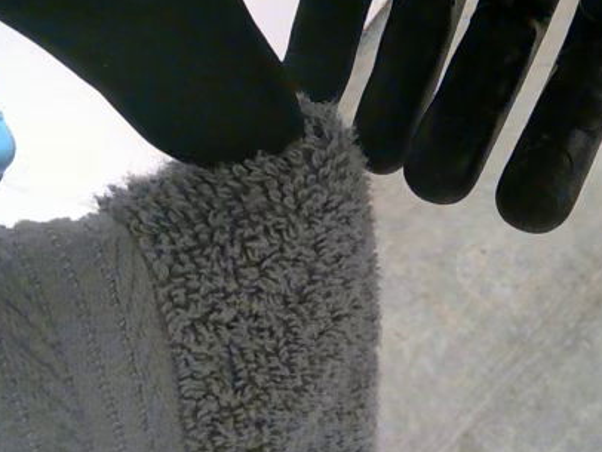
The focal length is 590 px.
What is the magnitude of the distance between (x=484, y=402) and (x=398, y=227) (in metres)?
0.287

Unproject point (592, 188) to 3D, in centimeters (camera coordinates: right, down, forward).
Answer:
(38.7, -4.9, 74.3)

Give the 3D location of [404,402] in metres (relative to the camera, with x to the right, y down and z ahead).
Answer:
(0.148, 0.253, 0.832)

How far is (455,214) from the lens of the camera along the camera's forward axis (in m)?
0.850

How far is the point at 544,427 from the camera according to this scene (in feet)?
2.339

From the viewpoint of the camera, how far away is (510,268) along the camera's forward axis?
0.784 metres

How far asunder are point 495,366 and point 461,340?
0.196ft

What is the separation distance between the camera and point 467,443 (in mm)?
765

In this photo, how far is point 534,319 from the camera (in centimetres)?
75.0

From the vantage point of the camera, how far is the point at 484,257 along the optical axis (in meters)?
0.811

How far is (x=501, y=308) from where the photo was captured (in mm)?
779

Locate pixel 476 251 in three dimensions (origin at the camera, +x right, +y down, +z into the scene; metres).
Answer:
(0.252, 0.036, 0.819)

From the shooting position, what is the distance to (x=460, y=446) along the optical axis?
77.0 cm

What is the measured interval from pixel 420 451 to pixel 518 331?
0.708ft

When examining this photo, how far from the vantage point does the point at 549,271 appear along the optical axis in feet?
2.469
